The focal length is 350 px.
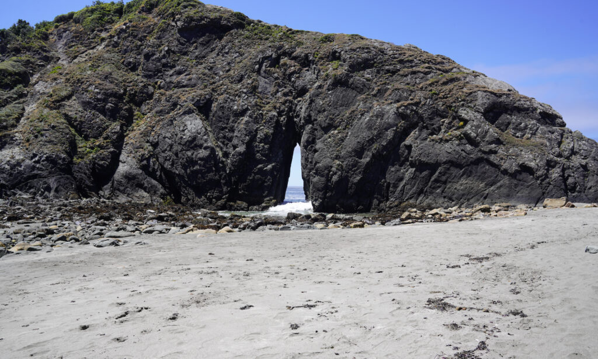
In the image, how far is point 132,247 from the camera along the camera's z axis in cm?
1159

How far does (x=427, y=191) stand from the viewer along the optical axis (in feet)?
91.8

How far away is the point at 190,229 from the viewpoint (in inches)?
606

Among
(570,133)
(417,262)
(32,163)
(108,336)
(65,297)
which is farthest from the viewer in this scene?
(32,163)

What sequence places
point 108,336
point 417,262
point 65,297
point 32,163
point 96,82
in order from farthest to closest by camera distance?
point 96,82, point 32,163, point 417,262, point 65,297, point 108,336

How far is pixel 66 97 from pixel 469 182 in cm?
4079

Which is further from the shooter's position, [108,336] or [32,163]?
[32,163]

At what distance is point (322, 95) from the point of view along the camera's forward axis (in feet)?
109

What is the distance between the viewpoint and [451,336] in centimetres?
406

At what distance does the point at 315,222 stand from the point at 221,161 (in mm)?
17375

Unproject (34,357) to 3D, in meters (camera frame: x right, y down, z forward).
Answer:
(-3.01, 2.02, 3.99)

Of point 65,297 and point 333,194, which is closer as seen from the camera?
point 65,297

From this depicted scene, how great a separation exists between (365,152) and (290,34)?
1828 cm

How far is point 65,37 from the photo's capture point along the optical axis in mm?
48062

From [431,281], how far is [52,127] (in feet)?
131

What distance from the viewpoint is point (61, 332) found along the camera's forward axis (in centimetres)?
468

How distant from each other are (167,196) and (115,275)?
28.2m

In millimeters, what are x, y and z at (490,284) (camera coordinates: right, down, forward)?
(3229, 1770, 5922)

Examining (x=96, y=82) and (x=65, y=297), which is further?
(x=96, y=82)

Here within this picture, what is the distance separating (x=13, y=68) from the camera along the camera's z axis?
41531 millimetres

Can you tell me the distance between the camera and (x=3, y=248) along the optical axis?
1047 centimetres

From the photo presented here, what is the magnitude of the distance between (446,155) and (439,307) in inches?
972

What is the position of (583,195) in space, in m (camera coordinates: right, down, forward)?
(19.67, 1.11, 24.28)
